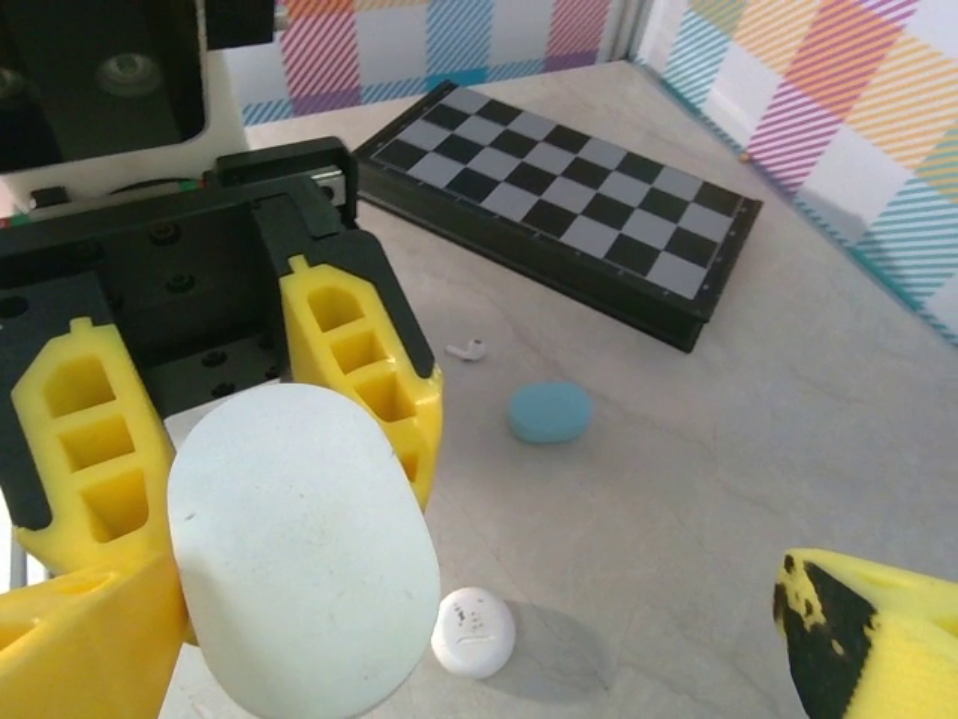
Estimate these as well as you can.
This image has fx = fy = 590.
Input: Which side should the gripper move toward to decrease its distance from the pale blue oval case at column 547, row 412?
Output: Right.
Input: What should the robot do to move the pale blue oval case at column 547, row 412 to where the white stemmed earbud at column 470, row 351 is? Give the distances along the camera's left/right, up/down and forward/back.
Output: 0.055 m to the left, 0.045 m up, 0.047 m forward.
